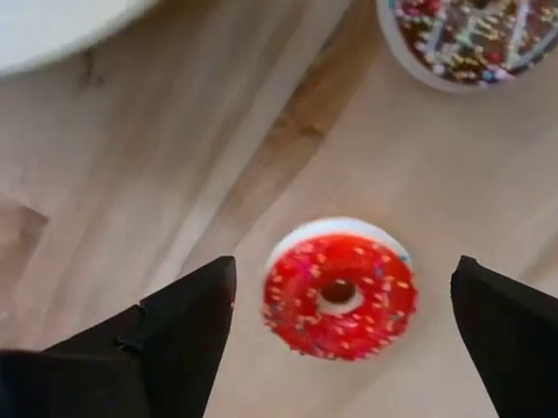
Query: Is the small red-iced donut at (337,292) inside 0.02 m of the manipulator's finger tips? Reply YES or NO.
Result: YES.
